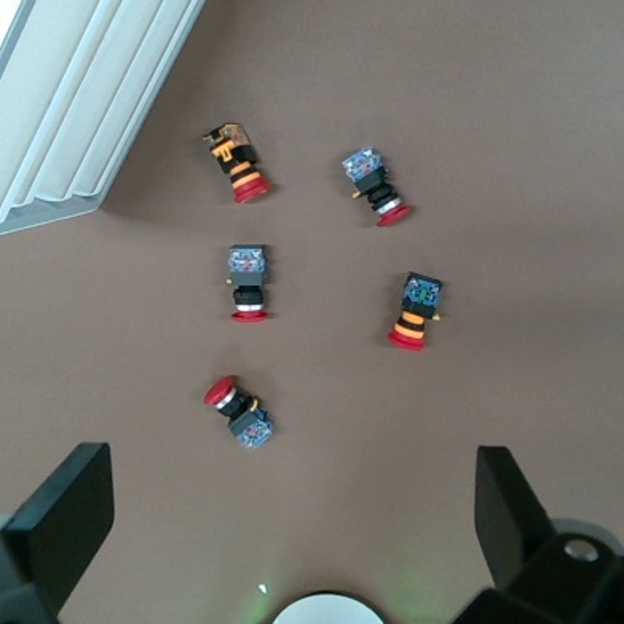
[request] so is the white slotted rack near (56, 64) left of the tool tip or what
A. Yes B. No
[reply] A. Yes
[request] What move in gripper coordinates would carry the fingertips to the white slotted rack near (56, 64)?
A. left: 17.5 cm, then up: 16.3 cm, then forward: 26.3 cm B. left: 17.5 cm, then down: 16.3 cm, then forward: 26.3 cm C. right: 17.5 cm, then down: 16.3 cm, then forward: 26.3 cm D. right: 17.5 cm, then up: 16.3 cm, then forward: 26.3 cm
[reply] A. left: 17.5 cm, then up: 16.3 cm, then forward: 26.3 cm
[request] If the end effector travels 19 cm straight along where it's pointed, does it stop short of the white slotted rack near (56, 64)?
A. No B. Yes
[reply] B. Yes
